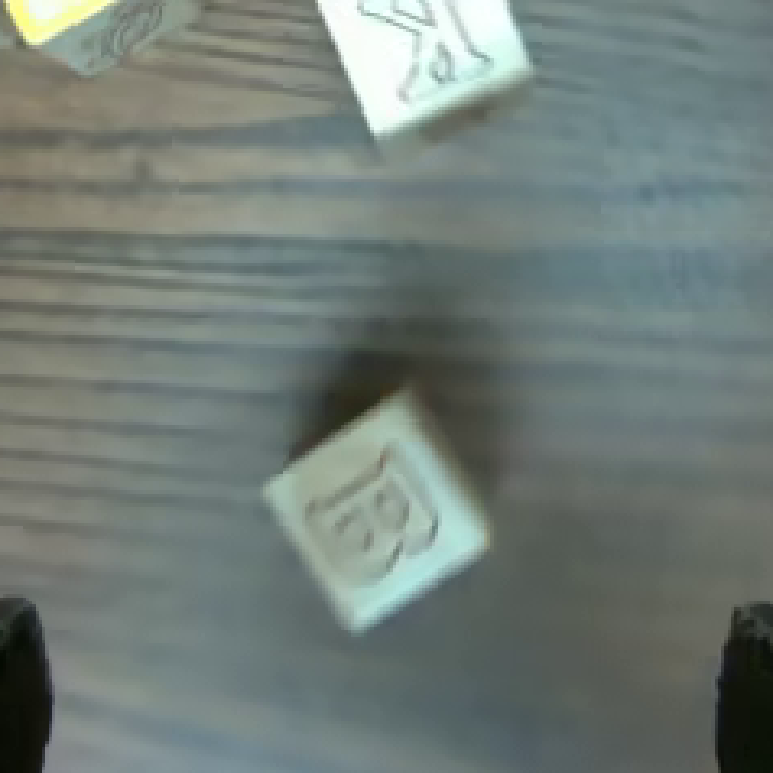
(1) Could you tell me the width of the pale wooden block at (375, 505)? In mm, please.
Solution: I'd estimate 31 mm.
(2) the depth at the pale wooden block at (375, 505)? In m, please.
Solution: I'd say 0.181 m.
